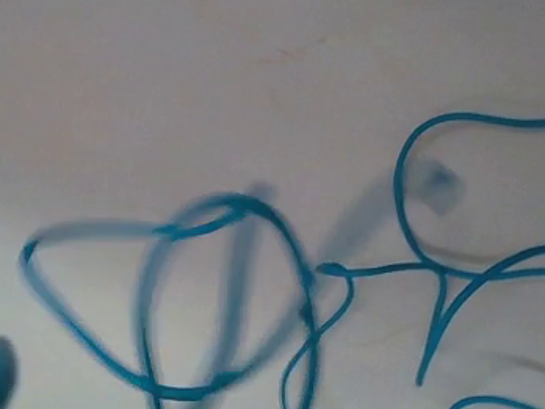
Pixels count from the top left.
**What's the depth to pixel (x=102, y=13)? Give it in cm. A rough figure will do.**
24 centimeters

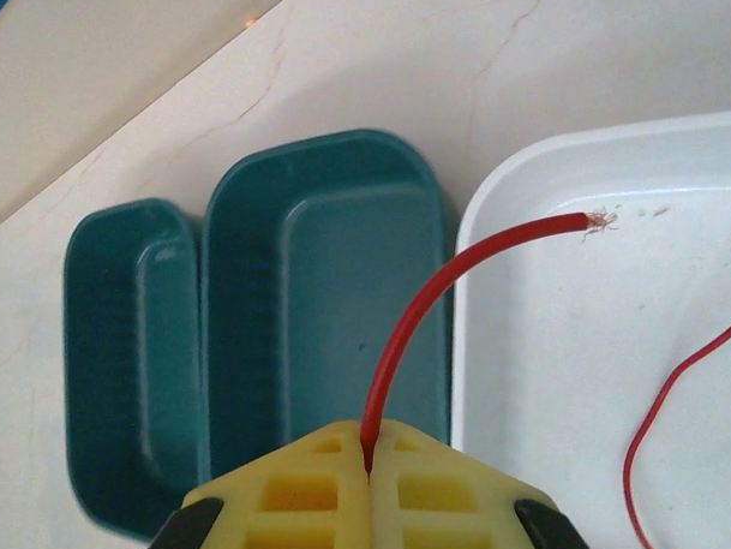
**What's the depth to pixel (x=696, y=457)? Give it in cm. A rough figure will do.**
22 centimeters

